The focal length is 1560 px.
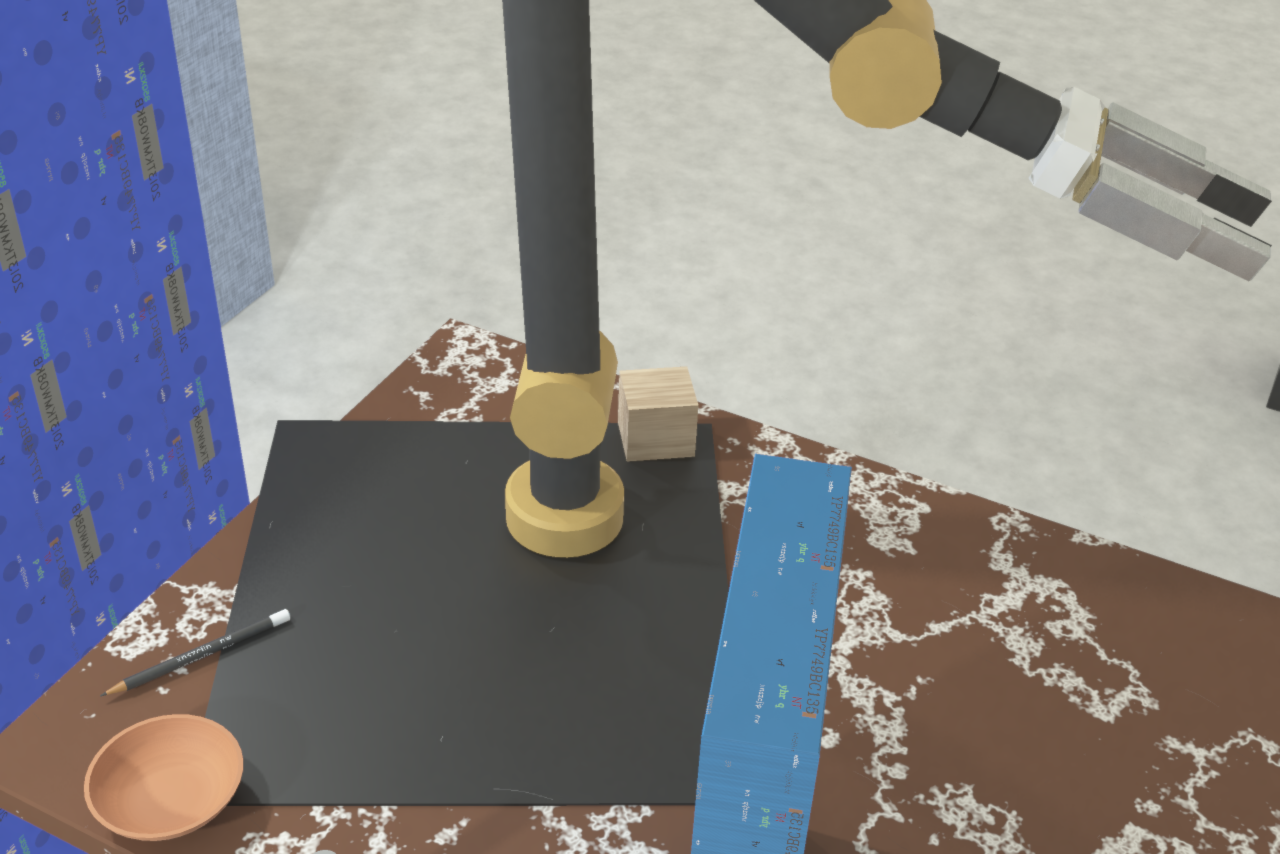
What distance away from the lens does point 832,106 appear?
373.8cm

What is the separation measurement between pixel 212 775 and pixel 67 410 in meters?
0.562

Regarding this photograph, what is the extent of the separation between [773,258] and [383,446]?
200.0 cm

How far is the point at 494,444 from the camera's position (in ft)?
4.294

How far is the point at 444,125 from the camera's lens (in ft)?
11.813

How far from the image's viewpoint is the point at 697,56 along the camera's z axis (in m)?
3.924

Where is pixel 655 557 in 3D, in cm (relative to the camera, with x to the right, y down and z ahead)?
(1.2, 10.1, 120.9)

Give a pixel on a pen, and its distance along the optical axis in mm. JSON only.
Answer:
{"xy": [200, 652], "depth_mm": 1108}

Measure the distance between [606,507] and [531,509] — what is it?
0.057 m

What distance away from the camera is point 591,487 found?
119.5cm

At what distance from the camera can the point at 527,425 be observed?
113.2cm

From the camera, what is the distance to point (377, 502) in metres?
1.248

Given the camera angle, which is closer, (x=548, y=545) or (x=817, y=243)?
(x=548, y=545)

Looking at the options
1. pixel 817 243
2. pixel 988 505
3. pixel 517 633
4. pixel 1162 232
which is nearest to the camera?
pixel 1162 232

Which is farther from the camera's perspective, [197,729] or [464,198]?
[464,198]

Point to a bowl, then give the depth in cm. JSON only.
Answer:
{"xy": [163, 777], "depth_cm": 102.6}

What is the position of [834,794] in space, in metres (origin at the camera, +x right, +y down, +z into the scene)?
(0.130, 0.245, 1.042)

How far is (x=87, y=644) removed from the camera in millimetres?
1603

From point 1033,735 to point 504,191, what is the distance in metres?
2.470
